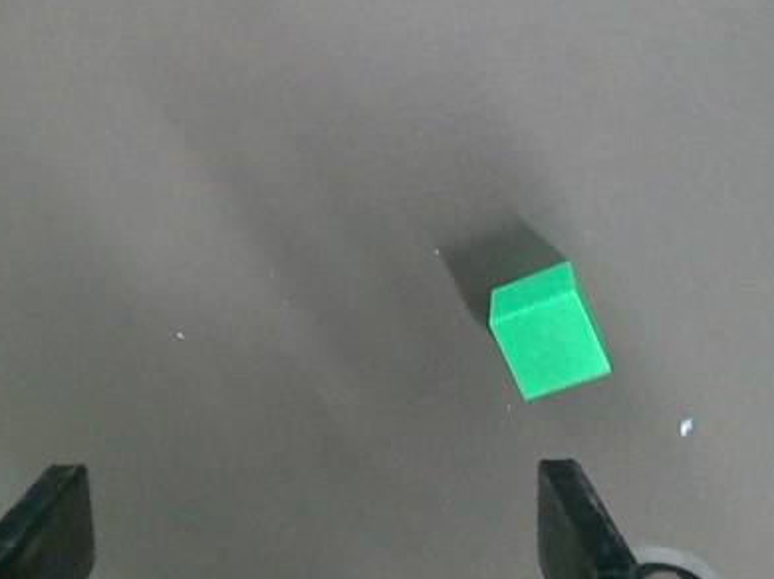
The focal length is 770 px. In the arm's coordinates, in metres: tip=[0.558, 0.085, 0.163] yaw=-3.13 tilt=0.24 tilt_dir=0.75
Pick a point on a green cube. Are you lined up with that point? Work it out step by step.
Green cube: at (542, 322)
Going straight down, the gripper lands at: (411, 273)
Offset right in the picture ≈ 0.053 m
Offset up in the picture ≈ -0.007 m
Picture right, in the arm's axes = (cos(yaw), sin(yaw)) = (cos(-3.13), sin(-3.13)) = (-1.000, -0.012)
Picture up, in the arm's axes = (-sin(yaw), cos(yaw)) = (0.012, -1.000)
Move = offset right × picture right + offset up × picture up = 0.053 × (-1.000, -0.012) + (-0.007) × (0.012, -1.000) = (-0.053, 0.006) m
Goal = tip + move = (0.558, 0.085) + (-0.053, 0.006) = (0.505, 0.091) m
Distance to move = √((-0.053)² + 0.006²) = 0.053 m
Lined up (within 0.02 m)? 0.053 ≥ 0.02, so no
